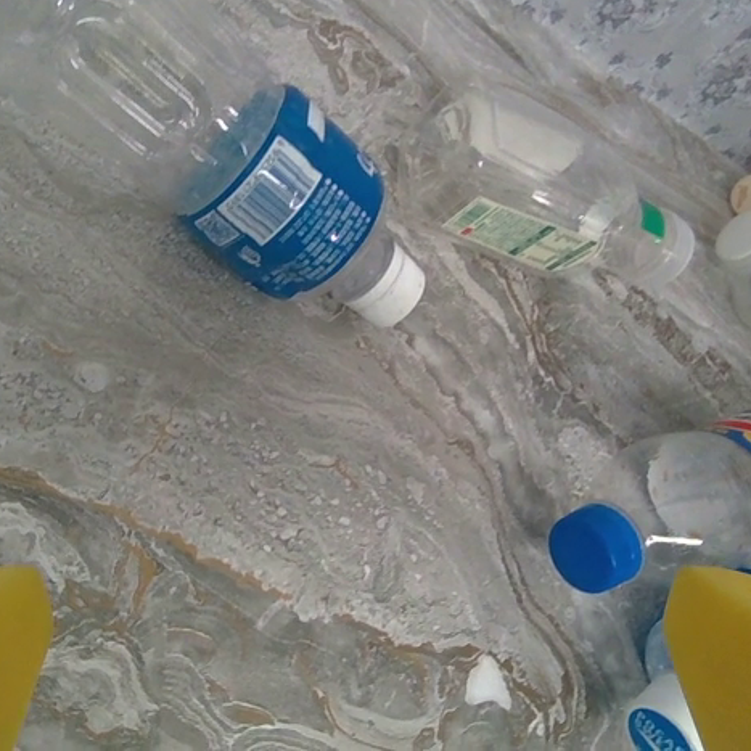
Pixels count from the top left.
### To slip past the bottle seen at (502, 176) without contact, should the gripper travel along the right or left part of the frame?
left

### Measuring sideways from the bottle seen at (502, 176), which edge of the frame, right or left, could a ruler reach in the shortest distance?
right

